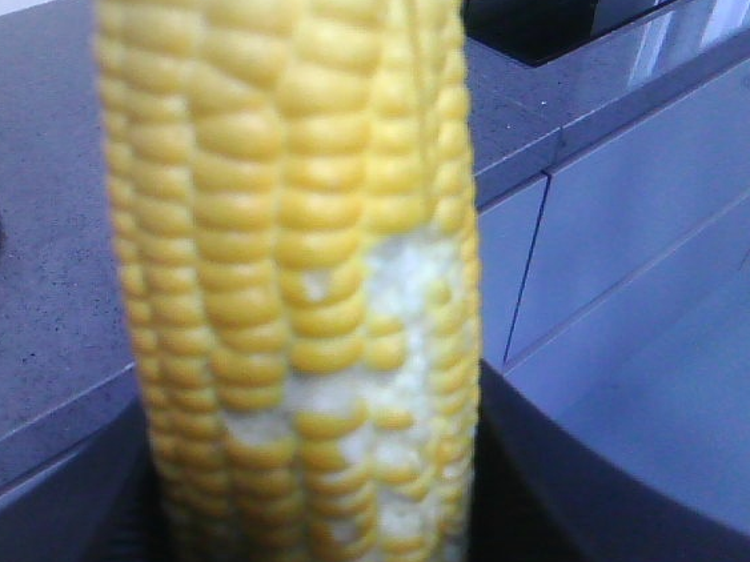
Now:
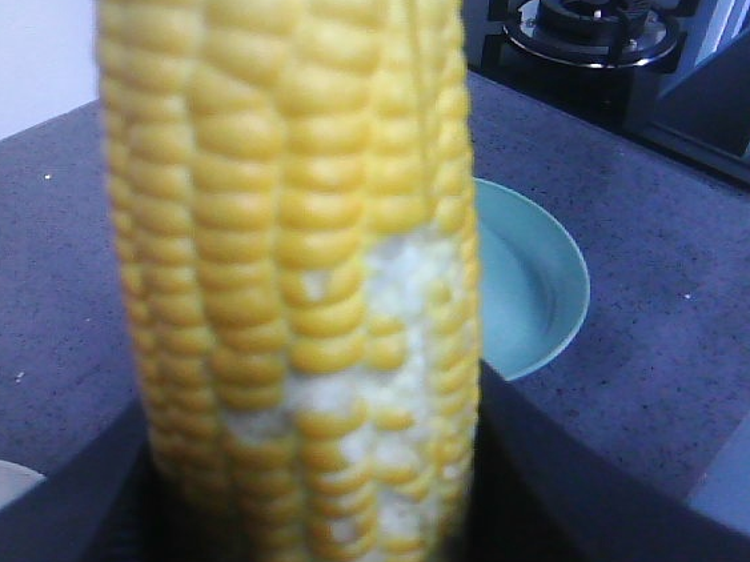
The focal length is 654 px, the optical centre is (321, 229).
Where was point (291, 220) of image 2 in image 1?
moved
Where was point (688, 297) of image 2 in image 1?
hidden
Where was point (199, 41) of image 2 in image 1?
moved
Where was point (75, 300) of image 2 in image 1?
[12, 106]
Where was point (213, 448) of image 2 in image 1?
moved
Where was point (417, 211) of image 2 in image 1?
moved
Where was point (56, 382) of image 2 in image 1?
out of view
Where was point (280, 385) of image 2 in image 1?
moved
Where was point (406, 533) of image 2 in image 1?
moved
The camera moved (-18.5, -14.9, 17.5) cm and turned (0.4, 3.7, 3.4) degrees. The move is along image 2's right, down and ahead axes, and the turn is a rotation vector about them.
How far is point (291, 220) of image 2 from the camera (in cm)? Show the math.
In image 1: it moved, so can't triangulate
Depth by eye ≈ 6.9 cm
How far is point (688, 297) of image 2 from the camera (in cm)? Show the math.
In image 1: hidden, so can't triangulate
Depth by eye ≈ 46.6 cm
